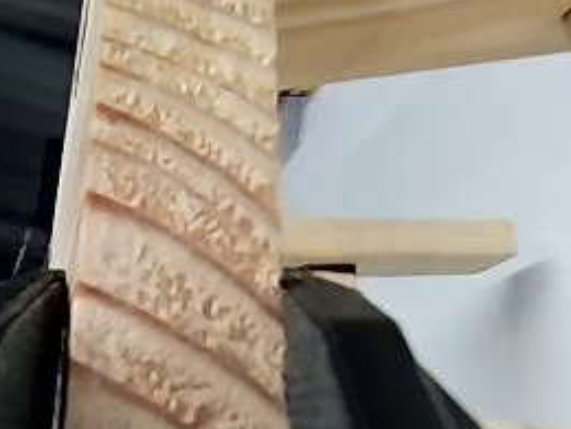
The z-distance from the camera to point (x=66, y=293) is 0.09 metres.
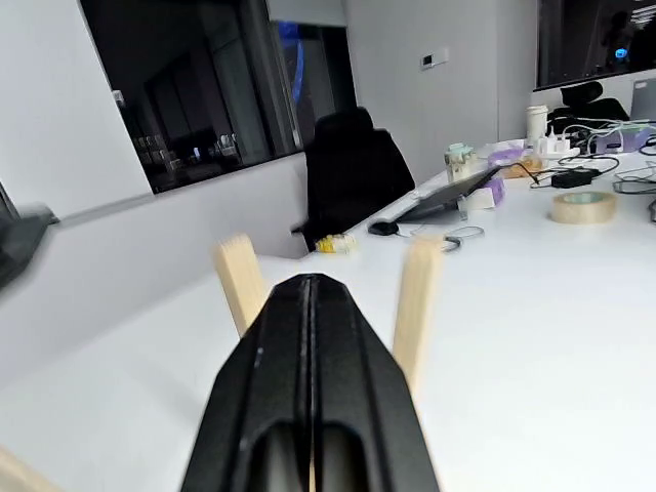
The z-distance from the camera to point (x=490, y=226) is 0.77 metres.
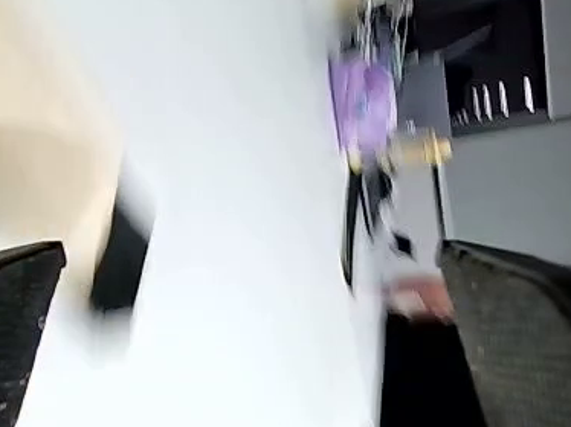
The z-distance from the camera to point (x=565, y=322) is 0.06 metres.
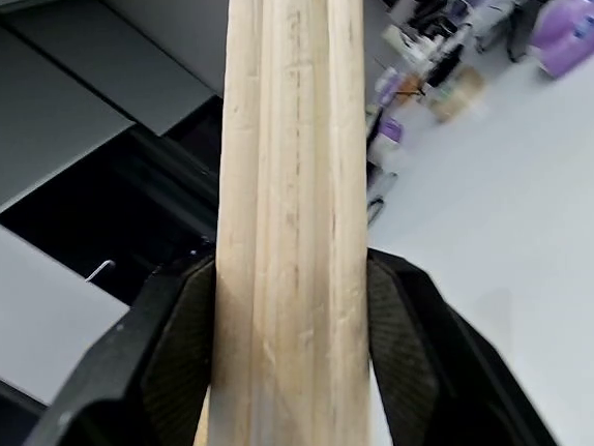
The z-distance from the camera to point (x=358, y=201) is 0.09 metres.
